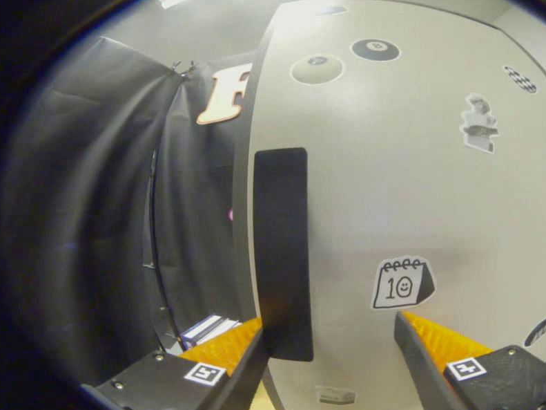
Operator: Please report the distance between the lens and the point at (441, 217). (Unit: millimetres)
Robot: 112 mm.
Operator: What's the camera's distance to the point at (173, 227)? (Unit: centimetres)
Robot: 75.4 cm.
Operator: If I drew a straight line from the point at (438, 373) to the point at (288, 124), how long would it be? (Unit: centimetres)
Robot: 18.4 cm.
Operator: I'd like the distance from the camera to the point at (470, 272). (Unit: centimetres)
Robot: 10.0 cm.
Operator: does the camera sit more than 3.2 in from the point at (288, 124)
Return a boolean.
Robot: True
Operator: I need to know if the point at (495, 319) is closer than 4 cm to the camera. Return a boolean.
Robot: False
